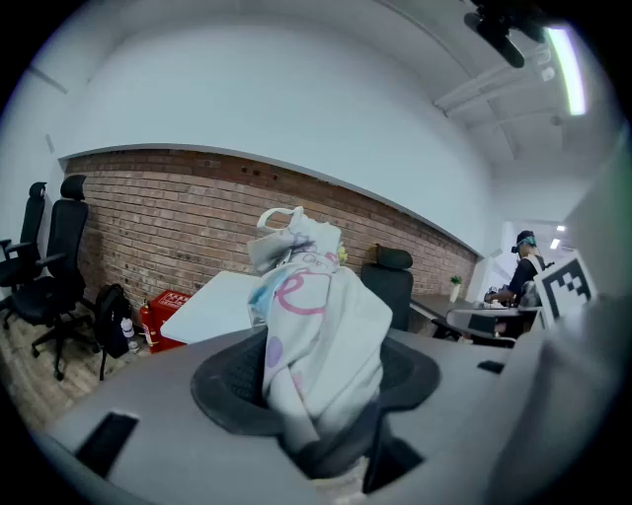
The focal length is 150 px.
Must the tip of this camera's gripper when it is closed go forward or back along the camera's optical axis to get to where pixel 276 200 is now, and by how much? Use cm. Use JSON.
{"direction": "forward", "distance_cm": 76.4}

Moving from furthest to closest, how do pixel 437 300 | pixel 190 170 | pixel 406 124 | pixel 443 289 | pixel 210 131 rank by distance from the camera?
pixel 443 289 → pixel 437 300 → pixel 406 124 → pixel 190 170 → pixel 210 131

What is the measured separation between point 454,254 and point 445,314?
1077mm

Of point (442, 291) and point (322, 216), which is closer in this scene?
point (322, 216)

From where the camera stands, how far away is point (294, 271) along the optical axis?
107mm

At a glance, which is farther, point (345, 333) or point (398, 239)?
point (398, 239)

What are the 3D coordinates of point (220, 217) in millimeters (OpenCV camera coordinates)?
(-569, -211, 800)

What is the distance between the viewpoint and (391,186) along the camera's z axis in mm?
909

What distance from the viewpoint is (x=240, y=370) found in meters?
0.06

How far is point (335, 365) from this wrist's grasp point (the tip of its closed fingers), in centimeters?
3.8

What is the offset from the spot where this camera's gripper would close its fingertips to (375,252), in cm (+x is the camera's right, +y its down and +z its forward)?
(46.2, -5.7, 100.7)

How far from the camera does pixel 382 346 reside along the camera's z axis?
7.9 cm

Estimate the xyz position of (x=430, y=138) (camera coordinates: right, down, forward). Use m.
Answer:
(1.031, -1.029, 0.947)

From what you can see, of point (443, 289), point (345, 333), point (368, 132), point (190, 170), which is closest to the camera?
point (345, 333)

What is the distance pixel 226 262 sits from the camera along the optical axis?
84.6cm

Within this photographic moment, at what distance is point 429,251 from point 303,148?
147.0cm

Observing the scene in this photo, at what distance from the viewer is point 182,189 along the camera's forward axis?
70.4 centimetres

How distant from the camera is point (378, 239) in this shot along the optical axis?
110.8 cm

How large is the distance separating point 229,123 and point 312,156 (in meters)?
0.50

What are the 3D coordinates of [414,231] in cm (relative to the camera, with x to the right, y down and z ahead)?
(89.9, -19.3, 120.8)

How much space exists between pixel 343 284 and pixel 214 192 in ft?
3.25

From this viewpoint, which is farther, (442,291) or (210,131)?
(442,291)

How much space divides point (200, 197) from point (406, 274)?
5.082 ft

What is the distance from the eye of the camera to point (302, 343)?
80 mm

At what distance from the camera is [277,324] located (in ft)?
0.29

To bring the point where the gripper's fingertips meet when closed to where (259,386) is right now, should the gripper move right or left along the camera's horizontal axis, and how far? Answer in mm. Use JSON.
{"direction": "left", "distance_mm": 47}

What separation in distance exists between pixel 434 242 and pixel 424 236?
0.20m
